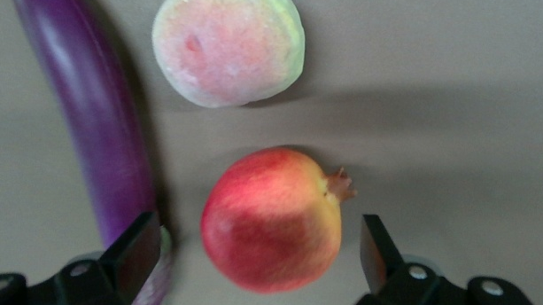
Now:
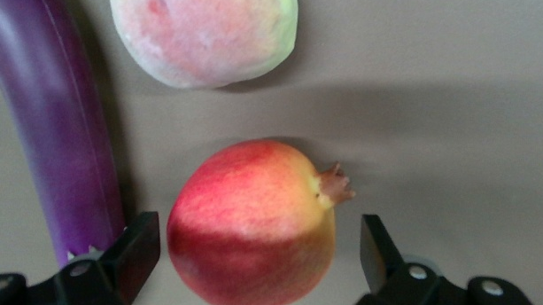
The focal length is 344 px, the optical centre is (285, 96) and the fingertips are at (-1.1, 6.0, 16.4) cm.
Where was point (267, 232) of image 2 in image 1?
[285, 224]
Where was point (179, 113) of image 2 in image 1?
[204, 126]
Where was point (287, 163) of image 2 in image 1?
[299, 168]
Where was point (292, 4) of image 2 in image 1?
[300, 37]
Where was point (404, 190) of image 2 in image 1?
[401, 187]
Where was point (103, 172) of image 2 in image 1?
[142, 179]
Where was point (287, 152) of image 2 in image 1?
[299, 158]
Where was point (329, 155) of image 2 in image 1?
[335, 159]
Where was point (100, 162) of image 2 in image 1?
[140, 171]
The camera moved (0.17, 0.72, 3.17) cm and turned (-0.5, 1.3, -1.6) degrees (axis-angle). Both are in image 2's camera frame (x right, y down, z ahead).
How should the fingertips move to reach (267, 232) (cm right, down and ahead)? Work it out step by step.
In image 1: (285, 224)
Lens distortion: small, but the parallax is too slight for a reliable depth
Estimated depth ≈ 13.3 cm
Right of the camera = (x - centre x) * depth / focal length = (267 - 285) * 13.3 / 344 = -0.7 cm
Down from the camera = (y - centre y) * depth / focal length = (232 - 96) * 13.3 / 344 = 5.3 cm
Offset = (right, down, depth) - fingertips = (-0.7, 5.3, 13.3) - (-1.1, 6.0, 16.4) = (0.4, -0.7, -3.1) cm
Between the fingers? maybe
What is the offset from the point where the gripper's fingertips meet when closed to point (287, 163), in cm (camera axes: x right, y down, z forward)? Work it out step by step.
In image 1: (299, 168)
Lens distortion: small
With the camera's turn undone = (299, 168) rotated by (0.5, -1.3, 1.6) degrees = (289, 165)
Shift in x = 289 - 287 = 2 px, too small to triangulate
Estimated depth ≈ 15.0 cm
Right of the camera = (x - centre x) * depth / focal length = (287 - 285) * 15.0 / 344 = 0.1 cm
Down from the camera = (y - centre y) * depth / focal length = (163 - 96) * 15.0 / 344 = 2.9 cm
Offset = (right, down, depth) - fingertips = (0.1, 2.9, 15.0) - (-1.1, 6.0, 16.4) = (1.2, -3.1, -1.4) cm
Between the fingers? no
